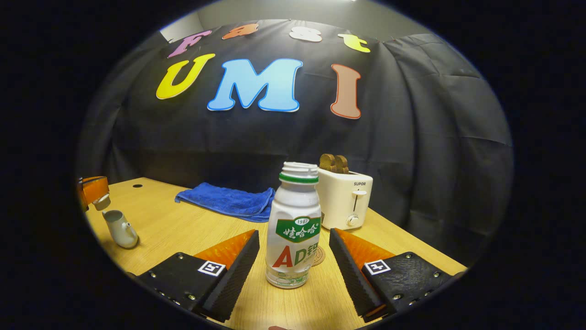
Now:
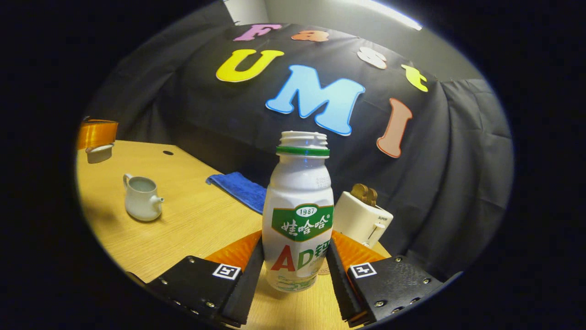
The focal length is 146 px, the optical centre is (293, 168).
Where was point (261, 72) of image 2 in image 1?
[196, 78]
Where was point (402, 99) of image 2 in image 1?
[345, 63]
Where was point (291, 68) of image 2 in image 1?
[224, 65]
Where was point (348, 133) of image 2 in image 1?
[296, 107]
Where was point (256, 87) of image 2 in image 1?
[195, 94]
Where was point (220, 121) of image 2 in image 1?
[172, 137]
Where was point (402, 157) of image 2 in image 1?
[363, 116]
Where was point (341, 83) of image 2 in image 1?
[277, 64]
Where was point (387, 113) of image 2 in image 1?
[332, 79]
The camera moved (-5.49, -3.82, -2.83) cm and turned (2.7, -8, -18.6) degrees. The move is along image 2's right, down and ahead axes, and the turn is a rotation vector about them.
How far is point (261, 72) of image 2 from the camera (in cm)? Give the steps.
Match in image 1: (196, 78)
Lens distortion: too large to triangulate
Depth ≈ 48.5 cm
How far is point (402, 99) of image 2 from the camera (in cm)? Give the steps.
Match in image 1: (345, 63)
Lens distortion: too large to triangulate
Depth ≈ 45.7 cm
